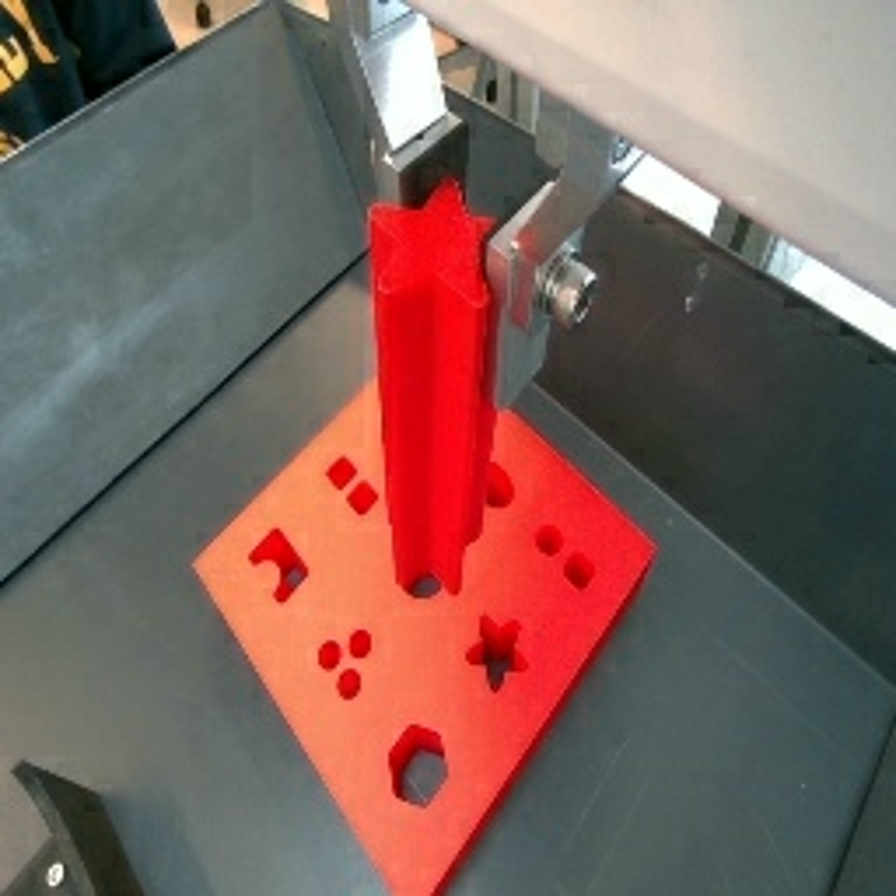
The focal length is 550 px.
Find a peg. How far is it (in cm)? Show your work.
Position in the image: (428, 407)
Edge pixels: (378, 388), (490, 383)
Apparent size = √((490 - 378)² + (388 - 383)²) = 112 px
Physical size ≈ 2.8 cm
Distance = focal length · physical size / apparent size = 550 · 2.8 / 112 = 13.8 cm
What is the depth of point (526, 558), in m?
0.374
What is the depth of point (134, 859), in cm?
35.1
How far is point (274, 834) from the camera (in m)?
0.352
